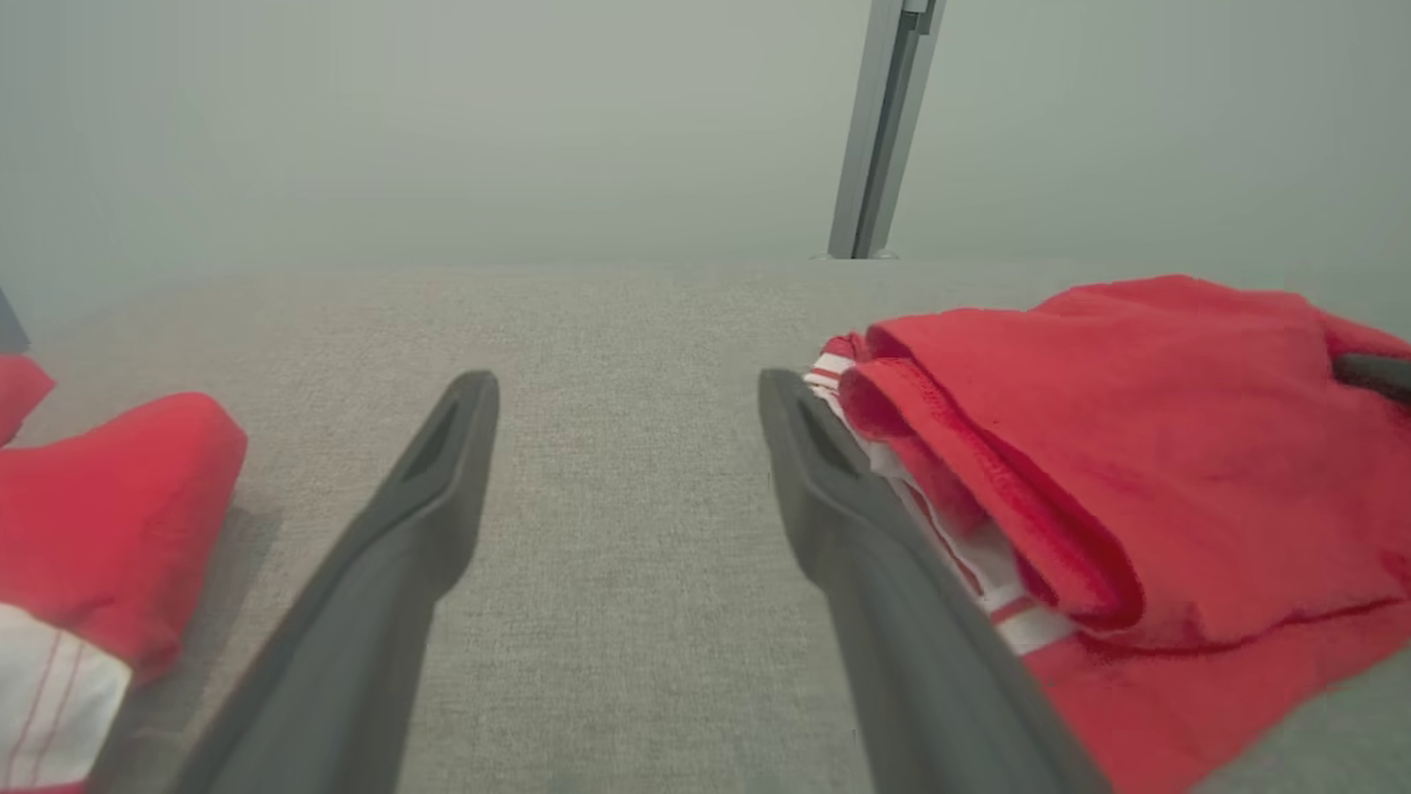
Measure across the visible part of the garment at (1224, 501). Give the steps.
Actual size: about 15.2 cm
Edge pixels: (1066, 292), (1354, 672)
Size in the image = sqrt((1354 - 1066)^2 + (672 - 292)^2) = 477 px
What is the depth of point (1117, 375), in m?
0.22
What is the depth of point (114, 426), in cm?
18.3
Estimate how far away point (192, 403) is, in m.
0.19
